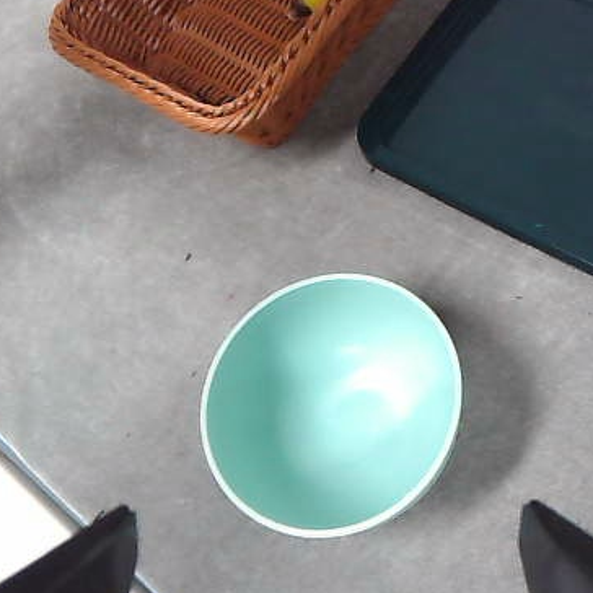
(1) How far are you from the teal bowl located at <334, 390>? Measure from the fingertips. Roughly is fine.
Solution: About 10 inches
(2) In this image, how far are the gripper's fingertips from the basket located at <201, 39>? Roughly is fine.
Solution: About 18 inches
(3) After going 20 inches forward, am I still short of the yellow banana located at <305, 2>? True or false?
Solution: False
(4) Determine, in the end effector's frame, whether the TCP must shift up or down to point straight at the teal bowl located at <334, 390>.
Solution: Down
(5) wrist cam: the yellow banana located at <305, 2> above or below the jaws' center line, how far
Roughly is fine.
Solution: 4 inches up
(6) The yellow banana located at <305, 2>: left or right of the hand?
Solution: Left
